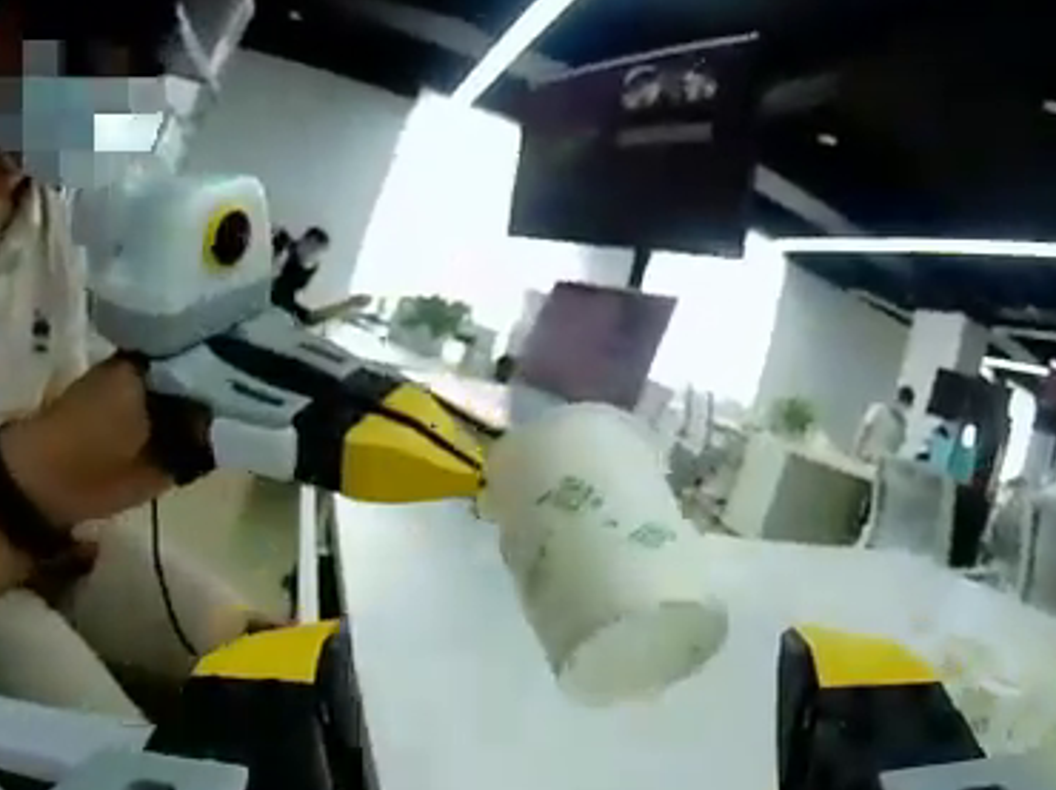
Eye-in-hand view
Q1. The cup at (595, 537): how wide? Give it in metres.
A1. It measures about 0.051 metres.

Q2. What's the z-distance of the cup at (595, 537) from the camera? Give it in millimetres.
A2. I'd say 160 millimetres.

